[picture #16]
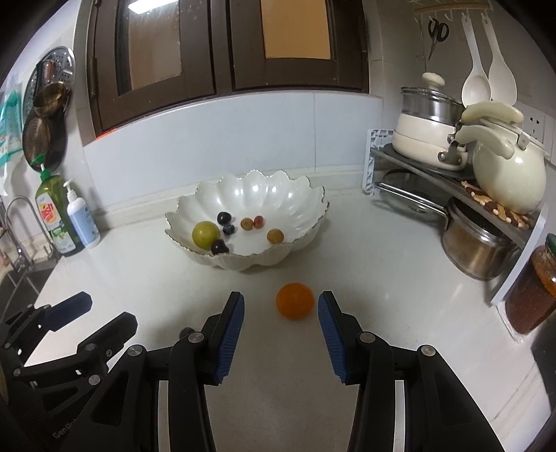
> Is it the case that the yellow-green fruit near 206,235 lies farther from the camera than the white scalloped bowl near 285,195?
Nope.
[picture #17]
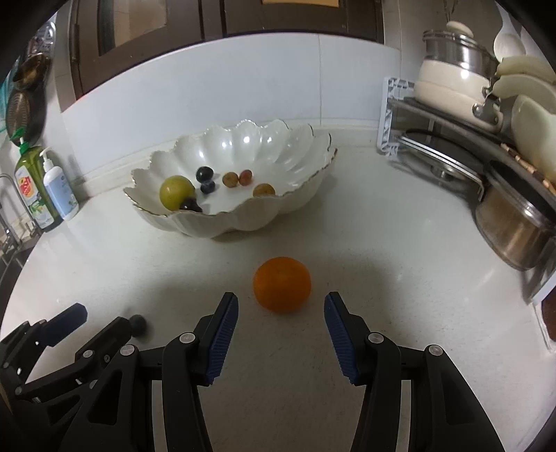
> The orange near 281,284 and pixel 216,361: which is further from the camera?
The orange near 281,284.
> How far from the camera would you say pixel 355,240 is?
22.2 centimeters.
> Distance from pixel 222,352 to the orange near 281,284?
7.8 centimeters.
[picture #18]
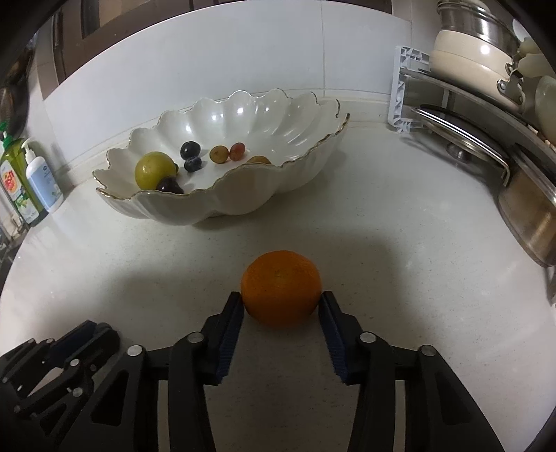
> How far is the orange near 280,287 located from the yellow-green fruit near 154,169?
17.7 centimeters.
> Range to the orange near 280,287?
10.5 centimeters.
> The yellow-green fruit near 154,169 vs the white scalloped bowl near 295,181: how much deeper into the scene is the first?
2.7 centimeters.
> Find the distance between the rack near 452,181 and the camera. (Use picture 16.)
26.7 centimeters.
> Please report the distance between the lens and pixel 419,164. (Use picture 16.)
31.0 centimeters.
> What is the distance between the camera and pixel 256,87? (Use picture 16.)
41.8 centimeters.
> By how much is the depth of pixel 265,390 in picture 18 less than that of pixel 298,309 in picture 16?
13.8 centimeters.
